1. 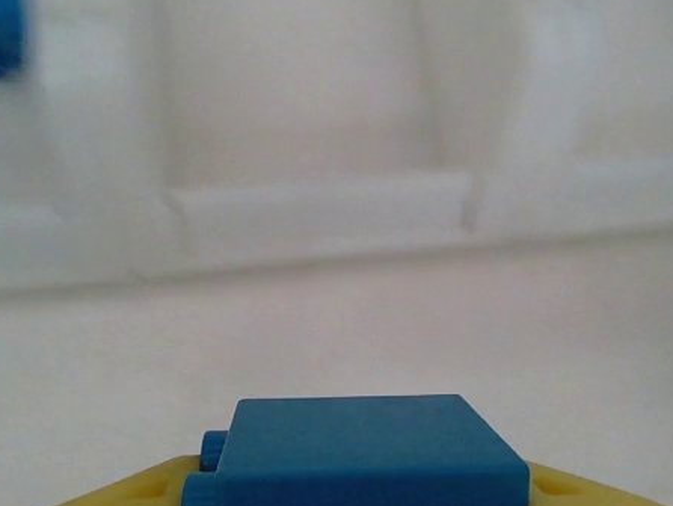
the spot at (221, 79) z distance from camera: 22cm.
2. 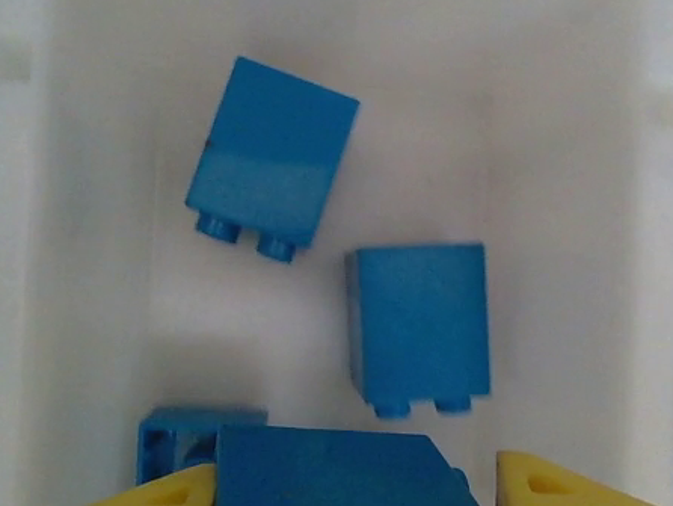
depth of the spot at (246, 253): 17cm.
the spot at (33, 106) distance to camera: 10cm.
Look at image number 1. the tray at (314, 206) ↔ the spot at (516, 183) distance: 6cm.
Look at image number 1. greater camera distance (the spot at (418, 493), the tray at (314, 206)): The tray at (314, 206).
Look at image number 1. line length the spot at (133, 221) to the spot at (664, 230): 21cm.
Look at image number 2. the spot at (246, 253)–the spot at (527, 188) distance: 8cm.
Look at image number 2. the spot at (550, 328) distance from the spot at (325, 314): 7cm.
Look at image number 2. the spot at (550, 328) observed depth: 13cm.
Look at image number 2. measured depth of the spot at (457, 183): 18cm.
